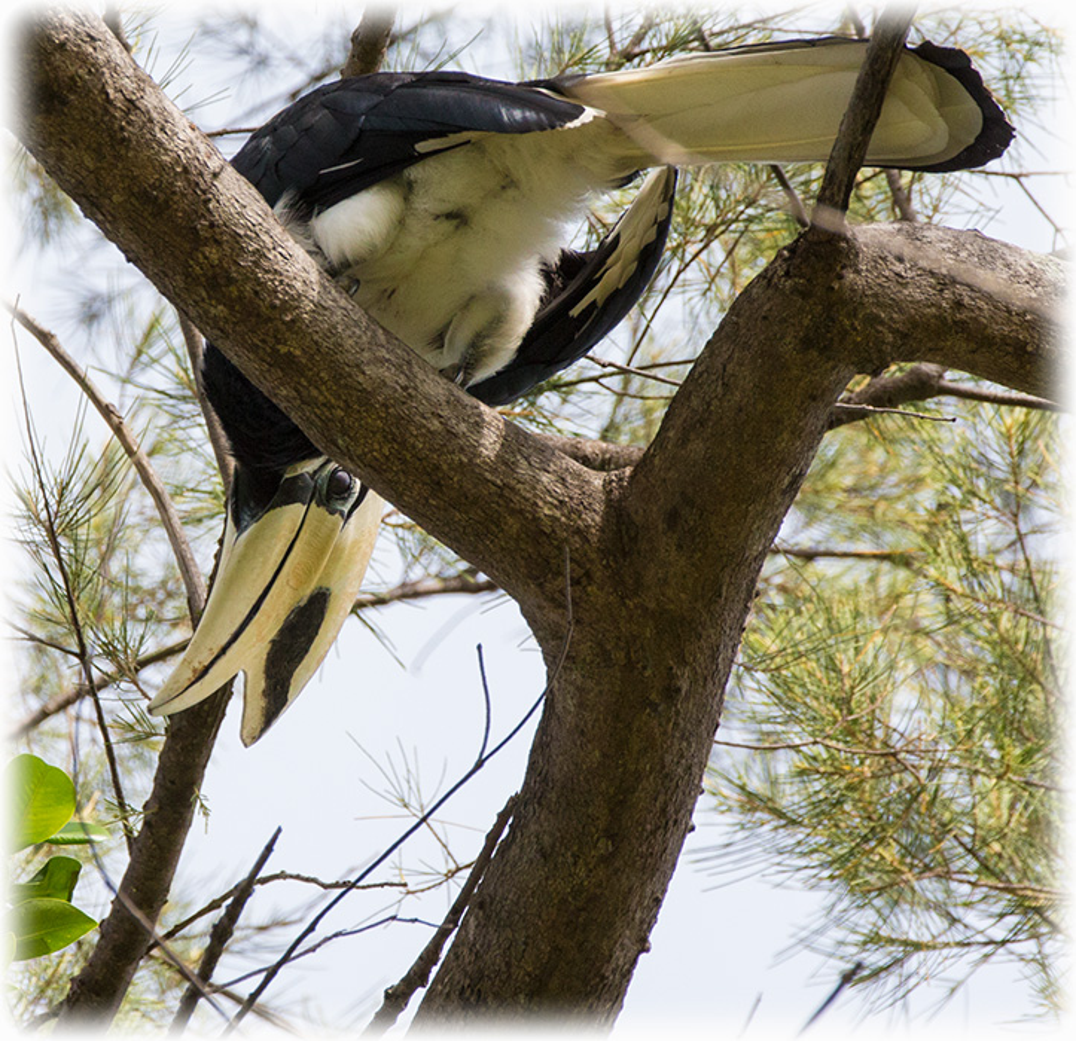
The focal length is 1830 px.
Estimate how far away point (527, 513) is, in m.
0.849
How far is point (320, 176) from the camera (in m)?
0.967
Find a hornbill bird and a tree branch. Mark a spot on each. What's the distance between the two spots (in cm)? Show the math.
Hornbill bird: at (496, 271), depth ~ 102.1 cm
Tree branch: at (302, 316), depth ~ 82.2 cm
Difference in the image plane ~ 9.5 cm
Depth difference = 102.1 - 82.2 = 19.9 cm
Total distance = sqrt(difference in the image plane**2 + depth difference**2) = sqrt(9.5**2 + 19.9**2) = 22.1 cm
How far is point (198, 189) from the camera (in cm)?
80.3
